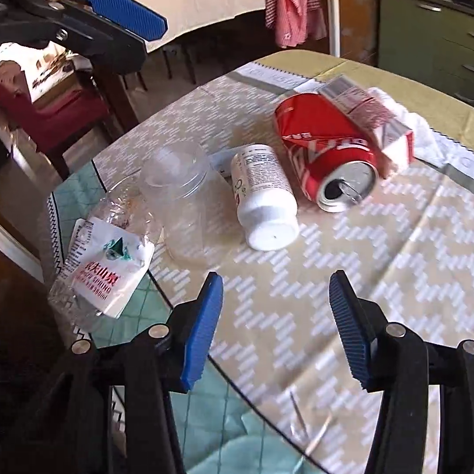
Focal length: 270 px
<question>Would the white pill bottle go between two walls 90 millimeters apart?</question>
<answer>Yes</answer>
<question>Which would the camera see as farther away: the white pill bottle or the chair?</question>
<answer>It would be the chair.</answer>
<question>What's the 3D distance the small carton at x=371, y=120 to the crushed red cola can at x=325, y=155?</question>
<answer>Around 71 millimeters, point to point.</answer>
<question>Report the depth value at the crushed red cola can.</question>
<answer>I'd say 193 millimeters.</answer>
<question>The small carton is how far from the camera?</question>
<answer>I'd say 222 millimeters.</answer>
